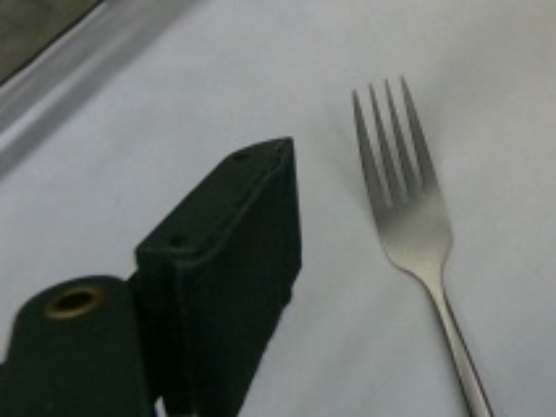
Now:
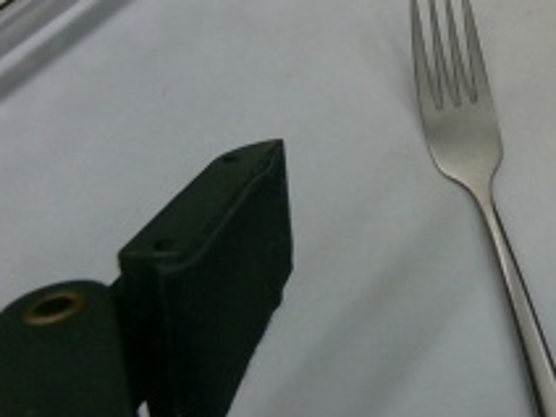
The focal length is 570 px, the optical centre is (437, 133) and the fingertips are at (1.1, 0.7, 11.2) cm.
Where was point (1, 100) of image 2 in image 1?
out of view
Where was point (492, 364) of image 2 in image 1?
out of view
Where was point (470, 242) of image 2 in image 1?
[423, 332]
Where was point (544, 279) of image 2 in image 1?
[494, 363]
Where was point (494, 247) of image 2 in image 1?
[445, 335]
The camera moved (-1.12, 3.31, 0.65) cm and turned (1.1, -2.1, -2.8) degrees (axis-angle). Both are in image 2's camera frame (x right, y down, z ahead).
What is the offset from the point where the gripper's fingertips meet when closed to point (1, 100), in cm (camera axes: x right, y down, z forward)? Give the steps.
Same point in image 1: out of view, so can't triangulate
Depth ≈ 17.0 cm
Right of the camera ≈ -13.2 cm
Down from the camera ≈ -1.0 cm
Offset = (right, down, depth) - fingertips = (-13.2, -1.0, 17.0) - (1.1, 0.7, 11.2) = (-14.3, -1.7, 5.8) cm
If I closed now, would that point be between the fingertips? no
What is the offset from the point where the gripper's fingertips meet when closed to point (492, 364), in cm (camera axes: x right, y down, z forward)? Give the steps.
Same point in image 1: out of view, so can't triangulate
Depth ≈ 16.1 cm
Right of the camera = (x - centre x) * depth / focal length = (492 - 437) * 16.1 / 570 = 1.6 cm
Down from the camera = (y - centre y) * depth / focal length = (364 - 133) * 16.1 / 570 = 6.5 cm
Offset = (right, down, depth) - fingertips = (1.6, 6.5, 16.1) - (1.1, 0.7, 11.2) = (0.5, 5.8, 4.9) cm
If I closed now, would that point be between the fingertips? no
